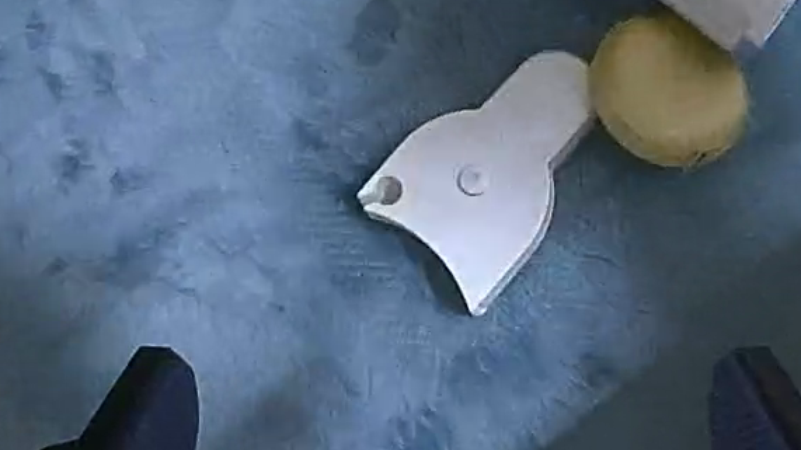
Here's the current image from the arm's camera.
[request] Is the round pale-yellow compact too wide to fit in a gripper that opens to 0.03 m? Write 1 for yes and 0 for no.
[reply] 1
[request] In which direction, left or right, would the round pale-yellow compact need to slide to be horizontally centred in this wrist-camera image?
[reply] left
